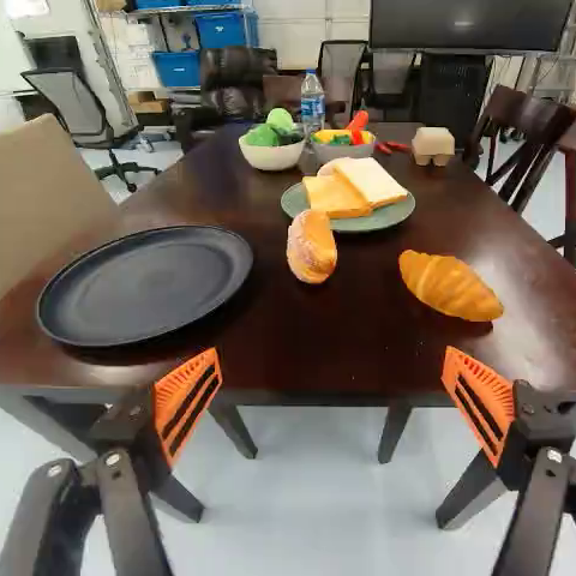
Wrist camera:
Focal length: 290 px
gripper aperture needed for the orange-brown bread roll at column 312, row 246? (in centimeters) 6.5 cm
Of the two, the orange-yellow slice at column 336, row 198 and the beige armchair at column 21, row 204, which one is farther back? The beige armchair lies farther out.
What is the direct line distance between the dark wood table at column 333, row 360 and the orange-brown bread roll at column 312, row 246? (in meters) approx 0.144 m
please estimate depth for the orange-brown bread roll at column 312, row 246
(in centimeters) Looks like 35.5 cm.
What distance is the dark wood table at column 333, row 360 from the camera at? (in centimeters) About 29.4 cm.
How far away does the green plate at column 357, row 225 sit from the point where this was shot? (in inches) Close to 19.8 in.
